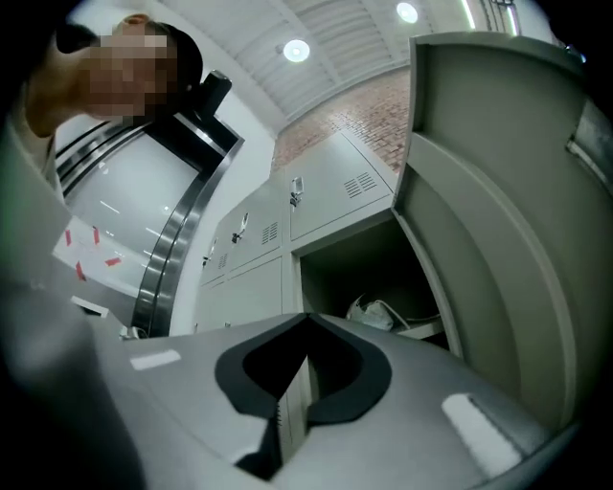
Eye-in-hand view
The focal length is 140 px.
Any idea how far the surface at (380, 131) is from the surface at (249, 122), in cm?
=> 245.3 centimeters or so.
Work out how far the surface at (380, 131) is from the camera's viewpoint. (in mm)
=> Approximately 967 millimeters.
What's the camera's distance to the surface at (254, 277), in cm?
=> Close to 38.4 centimeters.
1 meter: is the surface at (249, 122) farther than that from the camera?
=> yes
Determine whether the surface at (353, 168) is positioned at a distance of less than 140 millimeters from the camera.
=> no
